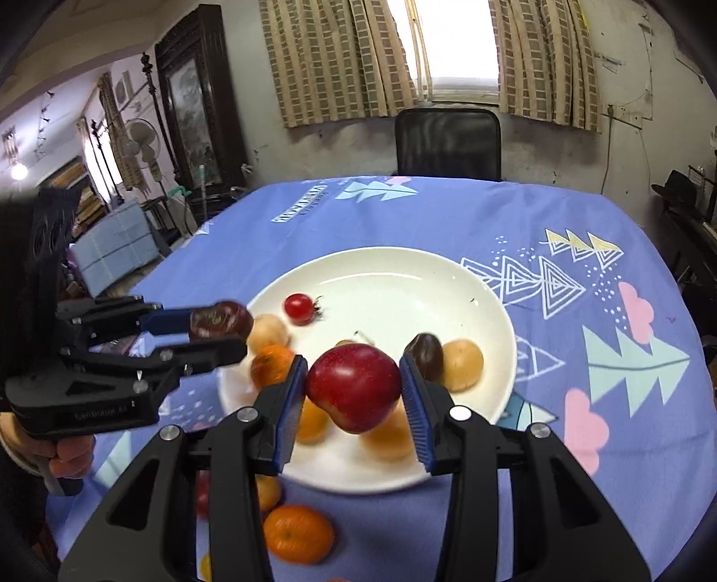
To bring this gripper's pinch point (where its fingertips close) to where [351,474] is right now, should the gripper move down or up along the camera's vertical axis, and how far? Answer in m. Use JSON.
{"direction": "down", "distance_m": 0.083}

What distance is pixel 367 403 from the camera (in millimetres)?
99

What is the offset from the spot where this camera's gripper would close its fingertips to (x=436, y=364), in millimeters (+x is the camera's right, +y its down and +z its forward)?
(53, 12, 47)

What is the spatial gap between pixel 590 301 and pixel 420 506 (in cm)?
27.5

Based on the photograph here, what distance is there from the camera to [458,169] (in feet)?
3.117

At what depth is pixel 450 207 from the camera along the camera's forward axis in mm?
428

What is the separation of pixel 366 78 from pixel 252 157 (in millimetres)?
919

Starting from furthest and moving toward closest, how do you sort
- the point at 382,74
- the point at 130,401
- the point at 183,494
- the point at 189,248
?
1. the point at 382,74
2. the point at 189,248
3. the point at 130,401
4. the point at 183,494

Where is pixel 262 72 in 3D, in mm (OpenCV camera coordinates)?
(-513, -1221, 1100)

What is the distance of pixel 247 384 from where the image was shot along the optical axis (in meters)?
0.222

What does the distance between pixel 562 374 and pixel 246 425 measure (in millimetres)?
245

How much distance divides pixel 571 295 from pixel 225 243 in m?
0.550

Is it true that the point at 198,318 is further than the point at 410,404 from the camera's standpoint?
Yes

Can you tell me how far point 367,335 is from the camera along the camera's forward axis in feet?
0.859

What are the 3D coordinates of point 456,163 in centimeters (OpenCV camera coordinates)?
(39.7, -50.6, 94.3)

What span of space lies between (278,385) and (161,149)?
2.249m

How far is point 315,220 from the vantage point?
0.469m

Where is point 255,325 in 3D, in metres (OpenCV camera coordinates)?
(-0.091, 0.030, 0.239)

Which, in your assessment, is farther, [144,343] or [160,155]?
[160,155]

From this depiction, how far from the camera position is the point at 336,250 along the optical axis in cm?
39.4

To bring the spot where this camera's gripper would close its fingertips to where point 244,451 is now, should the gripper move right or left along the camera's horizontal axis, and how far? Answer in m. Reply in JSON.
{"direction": "left", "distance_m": 0.031}

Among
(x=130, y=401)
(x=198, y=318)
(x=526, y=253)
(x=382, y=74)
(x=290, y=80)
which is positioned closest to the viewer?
(x=130, y=401)

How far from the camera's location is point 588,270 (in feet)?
0.850

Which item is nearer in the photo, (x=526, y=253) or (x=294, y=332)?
(x=294, y=332)

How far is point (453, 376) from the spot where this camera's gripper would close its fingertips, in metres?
0.095

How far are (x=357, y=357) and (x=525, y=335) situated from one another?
0.201m

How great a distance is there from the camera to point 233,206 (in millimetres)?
625
